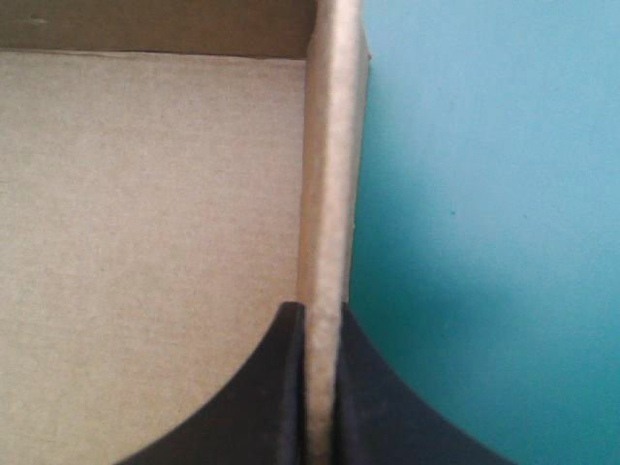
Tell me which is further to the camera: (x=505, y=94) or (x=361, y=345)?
(x=505, y=94)

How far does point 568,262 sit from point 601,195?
2.4 cm

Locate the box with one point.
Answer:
(146, 243)

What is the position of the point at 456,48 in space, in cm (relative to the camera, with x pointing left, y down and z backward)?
(-5.0, -5.4, -16.2)

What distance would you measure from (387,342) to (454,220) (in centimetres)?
5.0

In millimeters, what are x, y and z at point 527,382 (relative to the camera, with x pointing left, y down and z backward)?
(-75, 59, -165)

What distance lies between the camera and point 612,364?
0.525 feet

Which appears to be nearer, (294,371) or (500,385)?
(294,371)

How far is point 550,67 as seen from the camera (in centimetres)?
15.7

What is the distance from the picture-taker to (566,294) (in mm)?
161

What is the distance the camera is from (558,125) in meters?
0.157

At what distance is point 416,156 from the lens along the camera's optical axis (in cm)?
16.6

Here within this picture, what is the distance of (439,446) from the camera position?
0.209 feet

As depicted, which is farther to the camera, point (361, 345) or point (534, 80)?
point (534, 80)

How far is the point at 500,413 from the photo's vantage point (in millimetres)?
167

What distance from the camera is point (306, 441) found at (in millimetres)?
94
